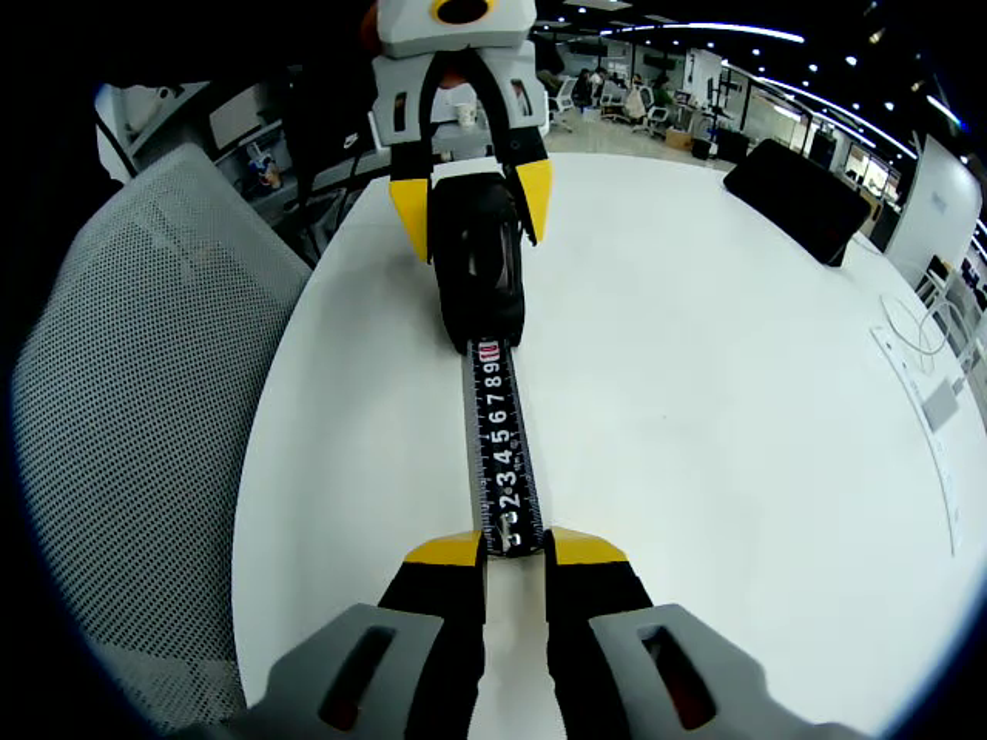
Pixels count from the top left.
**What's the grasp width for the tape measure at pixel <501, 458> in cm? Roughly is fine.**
2

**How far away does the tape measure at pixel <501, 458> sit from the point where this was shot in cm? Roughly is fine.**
14

